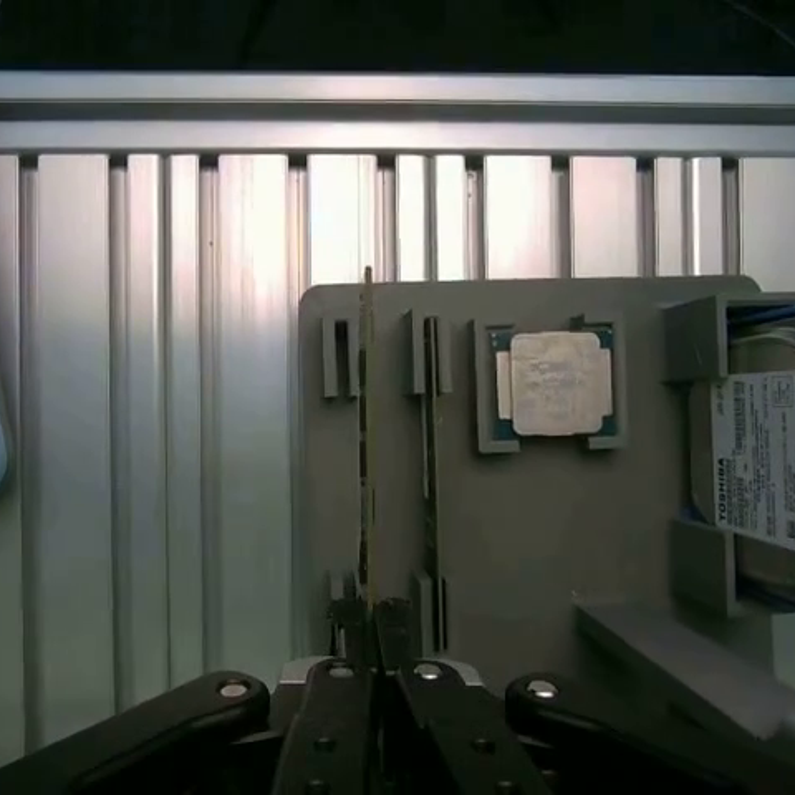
1. is the square silver processor chip thinner than 0.019 m across
Return JSON.
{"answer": false}
